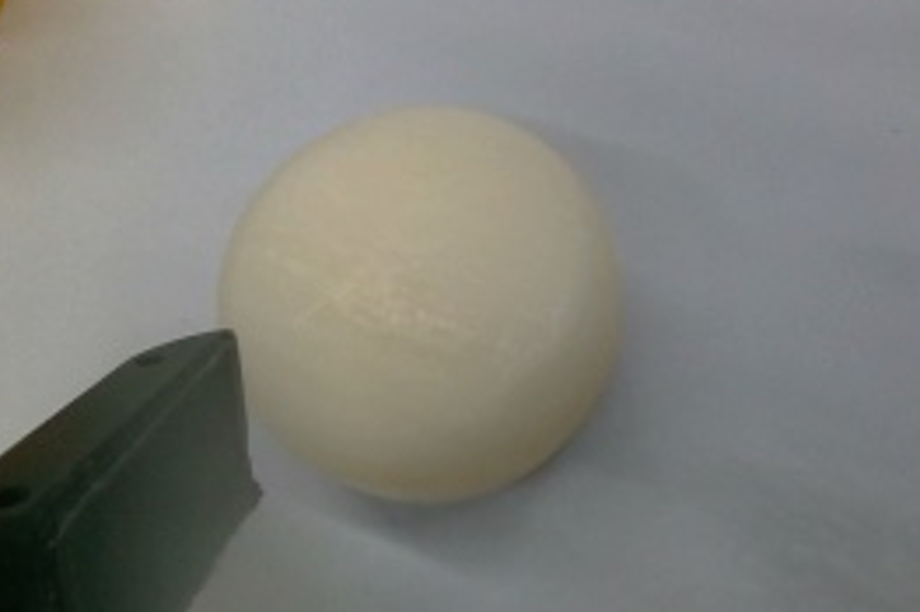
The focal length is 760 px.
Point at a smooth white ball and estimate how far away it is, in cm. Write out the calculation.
Position in the image: (421, 285)
Edges: (368, 119), (482, 490)
Apparent size = √((482 - 368)² + (490 - 119)²) = 388 px
True size ≈ 6.5 cm
Distance from the camera = focal length · true size / apparent size = 760 · 6.5 / 388 = 12.7 cm
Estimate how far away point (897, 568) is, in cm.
13.4
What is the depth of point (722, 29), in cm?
17.4
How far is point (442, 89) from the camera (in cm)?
17.5
